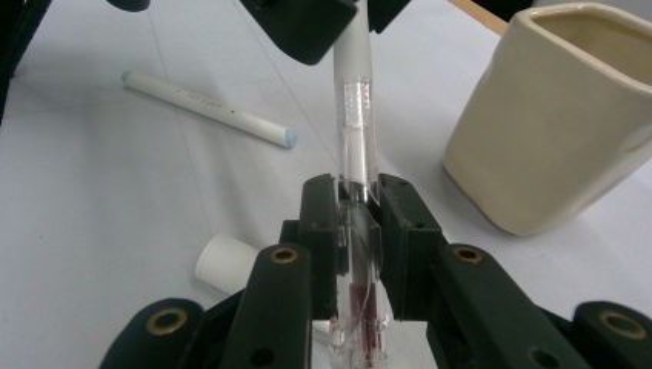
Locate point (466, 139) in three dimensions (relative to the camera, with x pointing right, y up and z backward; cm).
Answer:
(8.7, 2.8, -20.6)

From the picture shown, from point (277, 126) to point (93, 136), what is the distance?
122mm

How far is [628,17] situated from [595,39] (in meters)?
0.01

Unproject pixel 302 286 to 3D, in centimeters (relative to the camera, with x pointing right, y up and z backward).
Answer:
(-0.4, -1.9, -6.1)

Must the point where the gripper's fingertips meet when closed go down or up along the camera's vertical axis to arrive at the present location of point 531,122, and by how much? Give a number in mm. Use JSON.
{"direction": "up", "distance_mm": 37}

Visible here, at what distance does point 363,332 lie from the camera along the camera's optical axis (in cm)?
8.6

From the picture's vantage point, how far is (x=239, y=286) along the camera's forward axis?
14.8cm

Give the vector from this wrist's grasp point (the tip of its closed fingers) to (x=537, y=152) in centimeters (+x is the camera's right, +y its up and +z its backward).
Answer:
(9.7, 2.2, -5.3)

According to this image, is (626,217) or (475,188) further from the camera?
(626,217)

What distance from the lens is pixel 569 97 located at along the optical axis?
0.478 ft

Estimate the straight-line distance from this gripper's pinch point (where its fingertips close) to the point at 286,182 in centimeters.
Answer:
10.9

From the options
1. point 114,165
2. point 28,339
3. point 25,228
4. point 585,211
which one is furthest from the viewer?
point 585,211

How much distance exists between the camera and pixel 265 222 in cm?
19.4

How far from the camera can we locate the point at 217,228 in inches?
7.38

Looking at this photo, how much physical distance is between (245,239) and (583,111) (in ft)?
0.56

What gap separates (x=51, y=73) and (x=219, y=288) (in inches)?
9.22

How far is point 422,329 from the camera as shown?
0.536 ft

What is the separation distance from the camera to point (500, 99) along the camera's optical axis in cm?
17.7

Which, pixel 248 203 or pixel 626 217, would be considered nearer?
pixel 248 203

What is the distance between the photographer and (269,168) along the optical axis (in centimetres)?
22.2

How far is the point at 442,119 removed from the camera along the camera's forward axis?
0.926 feet

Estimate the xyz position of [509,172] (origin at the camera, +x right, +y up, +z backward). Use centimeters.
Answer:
(10.2, 0.6, -18.3)

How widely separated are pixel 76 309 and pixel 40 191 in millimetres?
81

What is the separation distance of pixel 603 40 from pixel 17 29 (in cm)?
40.8

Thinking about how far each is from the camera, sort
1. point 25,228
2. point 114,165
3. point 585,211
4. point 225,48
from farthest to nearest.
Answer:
point 225,48 → point 585,211 → point 114,165 → point 25,228

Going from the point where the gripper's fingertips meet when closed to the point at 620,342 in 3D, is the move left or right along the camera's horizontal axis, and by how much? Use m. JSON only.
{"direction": "right", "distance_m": 0.036}

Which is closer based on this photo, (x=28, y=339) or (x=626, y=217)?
(x=28, y=339)
